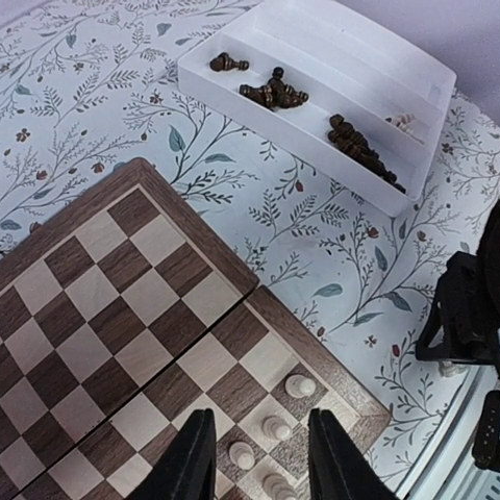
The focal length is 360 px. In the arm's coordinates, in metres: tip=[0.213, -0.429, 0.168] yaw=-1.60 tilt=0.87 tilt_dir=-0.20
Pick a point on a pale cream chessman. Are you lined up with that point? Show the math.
Pale cream chessman: pixel (300, 385)
Where the gripper would land if it went straight down: (221, 405)
Offset right in the image ≈ 0.050 m
Offset up in the image ≈ 0.013 m
Image right, in the arm's axes = (cos(yaw), sin(yaw)) = (cos(-1.60), sin(-1.60)) = (-0.029, -1.000)
Image up, in the arm's axes = (-sin(yaw), cos(yaw)) = (1.000, -0.029)
Move = offset right × image right + offset up × image up = 0.050 × (-0.029, -1.000) + 0.013 × (1.000, -0.029) = (0.012, -0.050) m
Goal = tip + move = (0.213, -0.429) + (0.012, -0.050) = (0.225, -0.479) m
Length of the move = √(0.012² + (-0.050)²) = 0.051 m
Lined up (within 0.02 m)? 0.051 ≥ 0.02, so no
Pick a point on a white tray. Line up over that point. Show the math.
White tray: pixel (360, 73)
Where the gripper would land if it went straight down: (221, 405)
Offset right in the image ≈ 0.149 m
Offset up in the image ≈ 0.353 m
Image right, in the arm's axes = (cos(yaw), sin(yaw)) = (cos(-1.60), sin(-1.60)) = (-0.029, -1.000)
Image up, in the arm's axes = (-sin(yaw), cos(yaw)) = (1.000, -0.029)
Move = offset right × image right + offset up × image up = 0.149 × (-0.029, -1.000) + 0.353 × (1.000, -0.029) = (0.349, -0.159) m
Goal = tip + move = (0.213, -0.429) + (0.349, -0.159) = (0.562, -0.588) m
Length of the move = √(0.349² + (-0.159)²) = 0.384 m
Lined up to begin with (within 0.02 m)? 0.384 ≥ 0.02, so no
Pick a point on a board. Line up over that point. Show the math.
Board: pixel (120, 281)
Where the gripper would land if it went straight down: (221, 405)
Offset right in the image ≈ -0.074 m
Offset up in the image ≈ 0.080 m
Image right, in the arm's axes = (cos(yaw), sin(yaw)) = (cos(-1.60), sin(-1.60)) = (-0.029, -1.000)
Image up, in the arm's axes = (-sin(yaw), cos(yaw)) = (1.000, -0.029)
Move = offset right × image right + offset up × image up = -0.074 × (-0.029, -1.000) + 0.080 × (1.000, -0.029) = (0.082, 0.072) m
Goal = tip + move = (0.213, -0.429) + (0.082, 0.072) = (0.295, -0.357) m
Length of the move = √(0.082² + 0.072²) = 0.109 m
Lined up to begin with (within 0.02 m)? 0.109 ≥ 0.02, so no
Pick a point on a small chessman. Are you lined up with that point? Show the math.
Small chessman: pixel (349, 140)
Where the gripper would land if it went straight down: (221, 405)
Offset right in the image ≈ 0.116 m
Offset up in the image ≈ 0.239 m
Image right, in the arm's axes = (cos(yaw), sin(yaw)) = (cos(-1.60), sin(-1.60)) = (-0.029, -1.000)
Image up, in the arm's axes = (-sin(yaw), cos(yaw)) = (1.000, -0.029)
Move = offset right × image right + offset up × image up = 0.116 × (-0.029, -1.000) + 0.239 × (1.000, -0.029) = (0.236, -0.123) m
Goal = tip + move = (0.213, -0.429) + (0.236, -0.123) = (0.449, -0.552) m
Length of the move = √(0.236² + (-0.123)²) = 0.266 m
Lined up (within 0.02 m)? 0.266 ≥ 0.02, so no
